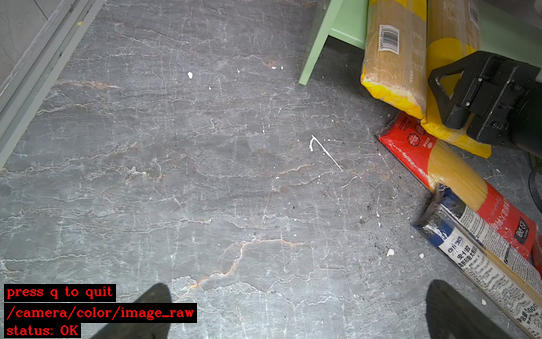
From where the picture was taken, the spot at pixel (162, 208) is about 34 cm away.
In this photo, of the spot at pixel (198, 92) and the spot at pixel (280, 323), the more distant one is the spot at pixel (198, 92).
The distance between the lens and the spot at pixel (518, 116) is 20 cm.
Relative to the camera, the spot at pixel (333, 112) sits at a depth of 42 cm.
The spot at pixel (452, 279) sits 37 cm from the camera.
